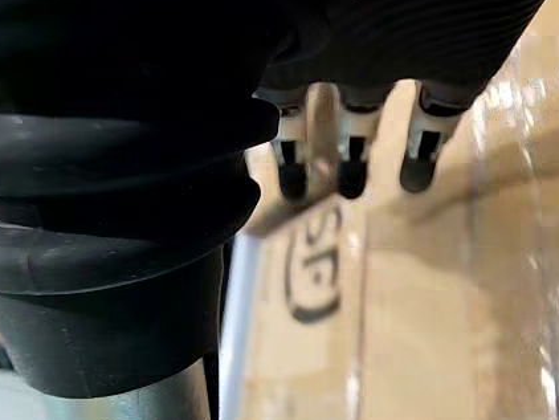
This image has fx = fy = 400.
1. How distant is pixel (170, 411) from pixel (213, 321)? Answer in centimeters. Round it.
Approximately 2 cm.
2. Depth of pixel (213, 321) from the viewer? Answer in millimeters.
Close to 77 mm.
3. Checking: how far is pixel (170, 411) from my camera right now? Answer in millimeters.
Roughly 76 mm from the viewpoint.
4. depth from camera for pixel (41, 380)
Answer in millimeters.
69 mm from the camera.
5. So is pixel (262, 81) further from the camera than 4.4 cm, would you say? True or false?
True.
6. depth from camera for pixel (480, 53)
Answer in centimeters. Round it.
Estimated at 9 cm.
